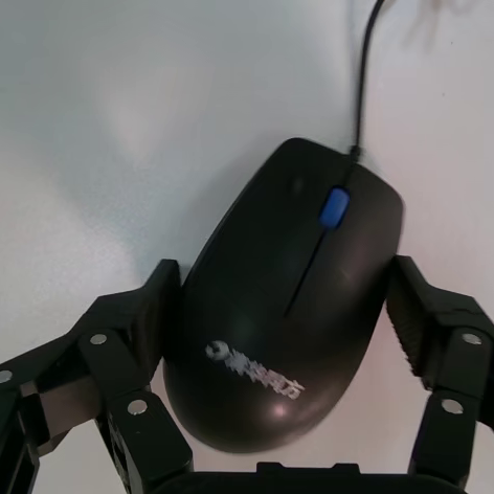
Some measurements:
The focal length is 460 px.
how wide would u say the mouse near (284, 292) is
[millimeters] 58 mm
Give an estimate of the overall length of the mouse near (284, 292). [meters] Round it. 0.10 m
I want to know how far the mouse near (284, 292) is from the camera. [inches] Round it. 5 in
